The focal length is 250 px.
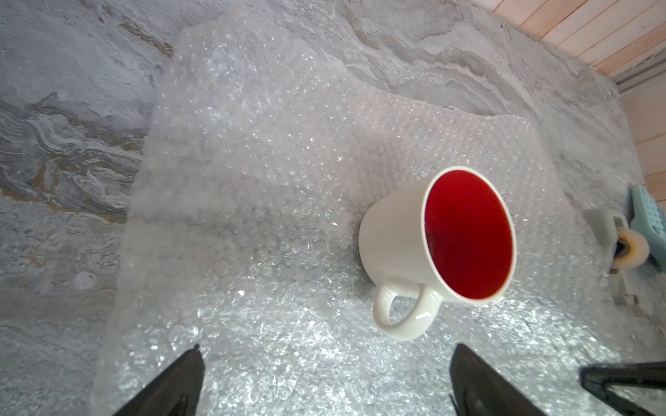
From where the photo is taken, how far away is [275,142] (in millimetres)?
212

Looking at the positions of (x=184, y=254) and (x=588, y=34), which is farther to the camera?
(x=588, y=34)

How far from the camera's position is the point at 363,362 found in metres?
0.200

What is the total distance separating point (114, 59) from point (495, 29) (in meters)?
0.486

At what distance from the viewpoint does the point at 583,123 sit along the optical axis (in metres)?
0.449

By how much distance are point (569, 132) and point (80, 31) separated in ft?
1.999

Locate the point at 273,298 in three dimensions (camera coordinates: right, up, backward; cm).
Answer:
(-4.4, -6.2, -18.4)

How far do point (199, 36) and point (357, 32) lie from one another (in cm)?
16.2

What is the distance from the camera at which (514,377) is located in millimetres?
259

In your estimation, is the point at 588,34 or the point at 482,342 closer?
the point at 482,342

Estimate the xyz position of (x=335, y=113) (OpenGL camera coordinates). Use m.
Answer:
(0.002, 0.084, -0.243)

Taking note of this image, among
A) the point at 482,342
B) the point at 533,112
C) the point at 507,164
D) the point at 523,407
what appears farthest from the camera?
the point at 533,112

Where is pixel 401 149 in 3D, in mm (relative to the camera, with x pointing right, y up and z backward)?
(70, 56, -266)

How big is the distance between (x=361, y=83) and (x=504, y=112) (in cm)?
22.7

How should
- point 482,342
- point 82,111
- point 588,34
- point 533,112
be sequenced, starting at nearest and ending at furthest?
1. point 82,111
2. point 482,342
3. point 533,112
4. point 588,34

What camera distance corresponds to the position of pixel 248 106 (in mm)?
209

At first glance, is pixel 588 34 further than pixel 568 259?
Yes

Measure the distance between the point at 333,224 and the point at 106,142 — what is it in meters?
0.168

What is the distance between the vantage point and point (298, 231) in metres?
0.202

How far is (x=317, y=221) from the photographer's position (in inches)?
8.30

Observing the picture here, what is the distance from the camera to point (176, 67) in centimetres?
19.3

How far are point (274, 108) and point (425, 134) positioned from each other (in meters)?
0.168

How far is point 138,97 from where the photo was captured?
177 millimetres
